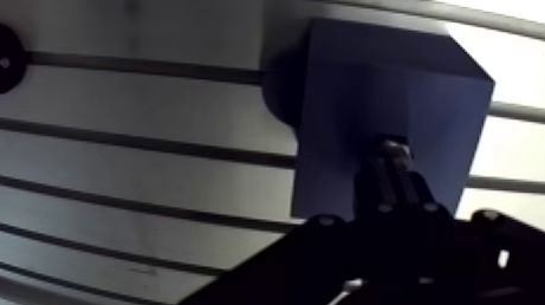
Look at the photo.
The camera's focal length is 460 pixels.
1. Quick one: how much further out is pixel (183, 156) than pixel (348, 196)? (Unit: inches) Leave out the unit.
3.4
2. Quick one: how much further out is pixel (465, 206) than pixel (322, 11)? (Unit: inches) Leave out the unit.
2.0
3. Quick one: how much further out is pixel (41, 222) than pixel (278, 67)? (Unit: inches) Leave out the unit.
3.5
4. What's the range from the camera to pixel (279, 135)? (Unit: inches) Leave out the unit.
10.2
5. How far are pixel (183, 156) and pixel (278, 67) from each other? (Unit: inches) Leave out the unit.
3.4
